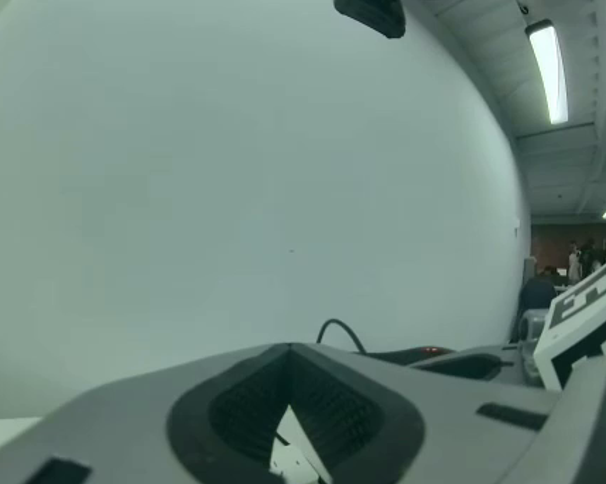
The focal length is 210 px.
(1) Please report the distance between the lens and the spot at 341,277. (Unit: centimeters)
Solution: 37.3 cm.
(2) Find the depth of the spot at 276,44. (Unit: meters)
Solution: 0.268 m.
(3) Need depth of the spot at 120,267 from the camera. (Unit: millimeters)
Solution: 213 mm.
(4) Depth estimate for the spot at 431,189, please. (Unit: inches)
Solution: 18.3 in.
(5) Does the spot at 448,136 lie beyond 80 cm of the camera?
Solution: No.
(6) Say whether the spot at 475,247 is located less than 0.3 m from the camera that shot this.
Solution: No.
